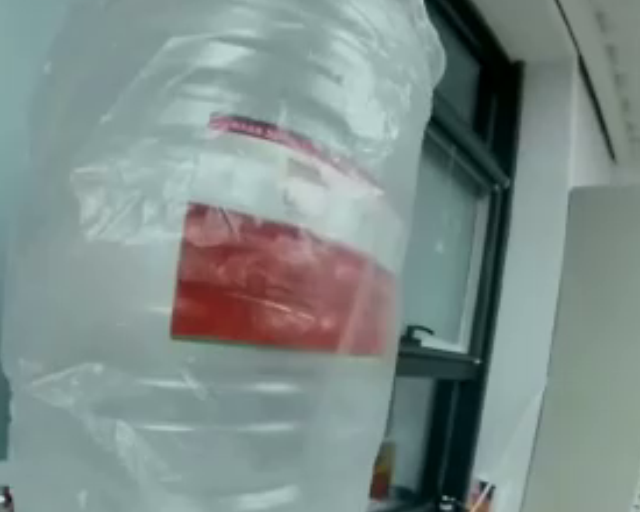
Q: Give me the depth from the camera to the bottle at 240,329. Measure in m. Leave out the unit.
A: 0.152
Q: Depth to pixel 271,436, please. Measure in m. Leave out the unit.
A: 0.154
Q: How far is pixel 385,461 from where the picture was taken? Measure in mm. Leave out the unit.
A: 1311
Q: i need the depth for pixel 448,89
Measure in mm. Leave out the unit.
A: 1488
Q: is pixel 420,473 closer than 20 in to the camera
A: nope
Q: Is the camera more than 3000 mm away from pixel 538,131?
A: nope
